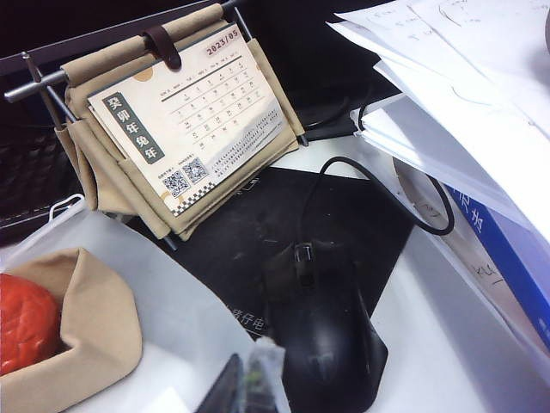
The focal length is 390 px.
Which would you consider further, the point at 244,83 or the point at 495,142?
the point at 244,83

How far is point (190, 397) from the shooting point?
0.219m

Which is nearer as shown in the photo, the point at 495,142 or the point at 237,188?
the point at 495,142

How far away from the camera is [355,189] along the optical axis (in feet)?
1.106

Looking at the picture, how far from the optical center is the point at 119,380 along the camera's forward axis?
0.781 ft

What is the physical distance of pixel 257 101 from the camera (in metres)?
0.385

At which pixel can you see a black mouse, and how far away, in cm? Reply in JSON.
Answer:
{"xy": [331, 336], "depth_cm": 19.5}

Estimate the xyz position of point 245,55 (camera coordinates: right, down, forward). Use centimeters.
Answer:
(-3.4, -14.5, 38.1)

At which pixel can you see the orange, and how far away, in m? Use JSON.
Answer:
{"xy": [26, 330], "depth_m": 0.231}

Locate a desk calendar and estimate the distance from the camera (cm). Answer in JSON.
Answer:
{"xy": [190, 120], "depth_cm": 33.9}

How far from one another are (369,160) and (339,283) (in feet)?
0.598

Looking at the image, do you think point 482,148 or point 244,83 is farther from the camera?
point 244,83

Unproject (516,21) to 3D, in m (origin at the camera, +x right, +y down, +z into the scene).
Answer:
(0.150, -0.116, 0.247)

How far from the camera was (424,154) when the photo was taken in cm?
21.5

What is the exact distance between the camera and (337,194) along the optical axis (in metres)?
0.338

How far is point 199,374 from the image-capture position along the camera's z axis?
22.9 centimetres

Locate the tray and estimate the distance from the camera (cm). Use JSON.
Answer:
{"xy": [95, 319], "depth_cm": 24.2}

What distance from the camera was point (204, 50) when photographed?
0.355 m

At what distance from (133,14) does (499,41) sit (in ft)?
1.192

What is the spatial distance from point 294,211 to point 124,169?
0.140 meters

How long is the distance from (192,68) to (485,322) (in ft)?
0.968
